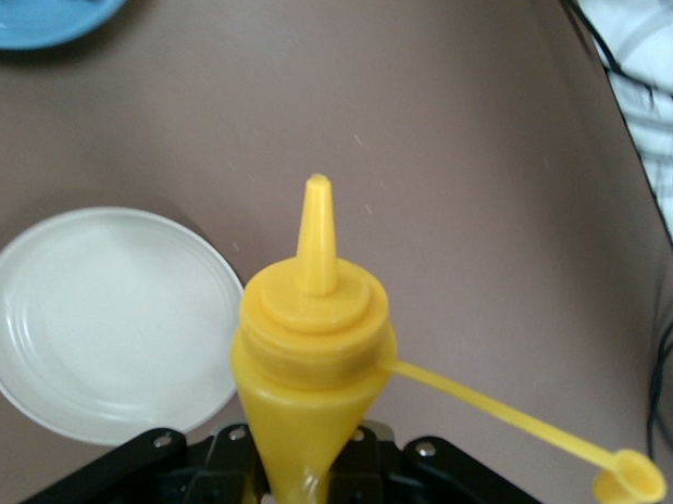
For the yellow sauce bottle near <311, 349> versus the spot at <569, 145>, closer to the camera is the yellow sauce bottle near <311, 349>.
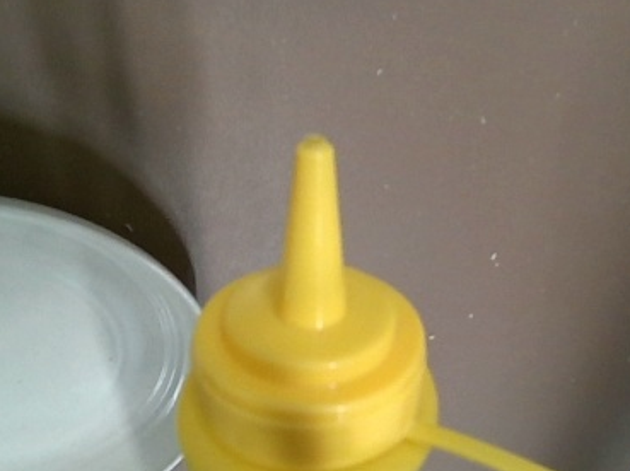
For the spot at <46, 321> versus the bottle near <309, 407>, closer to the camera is the bottle near <309, 407>.
